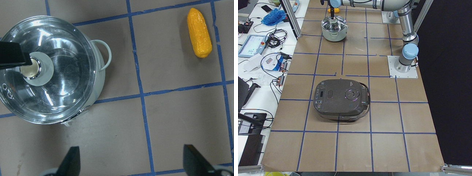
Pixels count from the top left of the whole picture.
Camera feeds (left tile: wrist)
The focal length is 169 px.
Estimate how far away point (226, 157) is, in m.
0.49
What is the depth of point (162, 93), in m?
0.50
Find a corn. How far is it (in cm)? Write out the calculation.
Pixel: (199, 32)
Edges: (191, 8), (205, 57)
Apparent size = √((205 − 191)² + (57 − 8)²) = 51 px
Actual size ≈ 14.0 cm
Distance from the camera = focal length × actual size / apparent size = 169 × 14.0 / 51 = 46.4 cm
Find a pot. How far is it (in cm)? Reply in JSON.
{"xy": [100, 78], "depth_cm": 42.0}
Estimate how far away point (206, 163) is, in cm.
11.4
